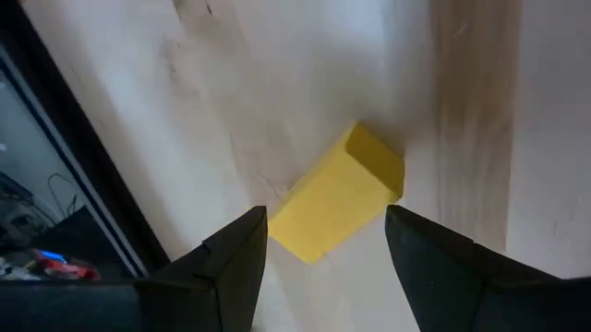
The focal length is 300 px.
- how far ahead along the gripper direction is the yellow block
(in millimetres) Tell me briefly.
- 8 mm from the fingertips.
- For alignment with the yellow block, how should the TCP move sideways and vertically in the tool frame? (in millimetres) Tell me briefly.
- 8 mm to the right and 8 mm up, roughly.
